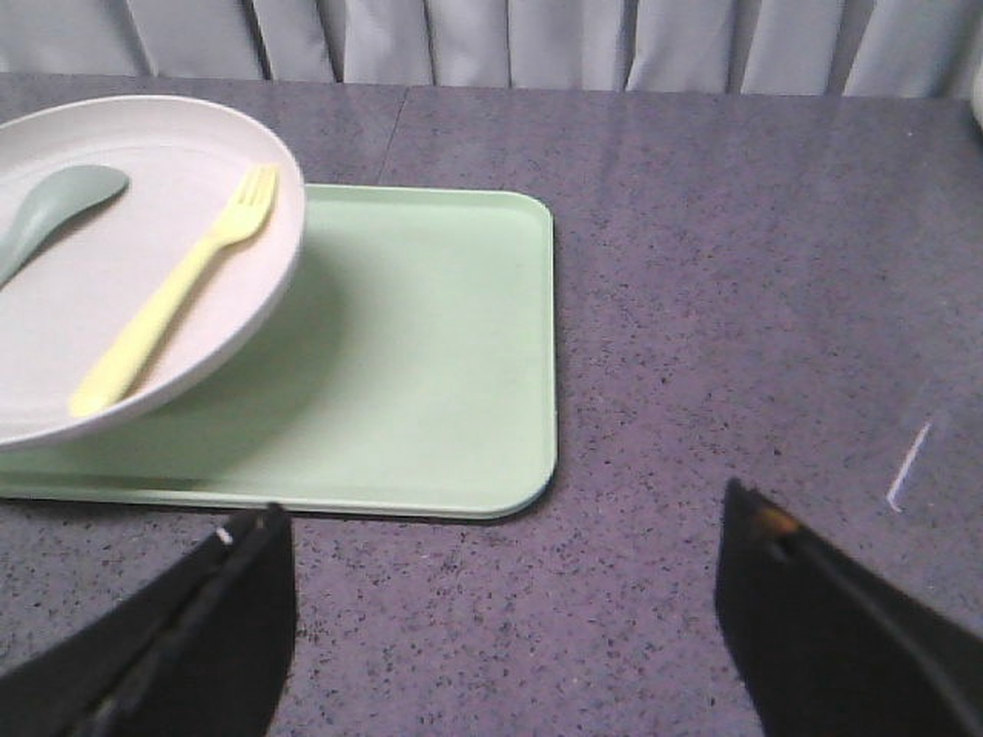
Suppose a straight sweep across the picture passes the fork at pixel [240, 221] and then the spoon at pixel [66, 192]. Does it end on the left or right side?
left

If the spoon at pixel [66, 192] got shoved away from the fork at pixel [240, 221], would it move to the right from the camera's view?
no

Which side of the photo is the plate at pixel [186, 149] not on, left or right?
right

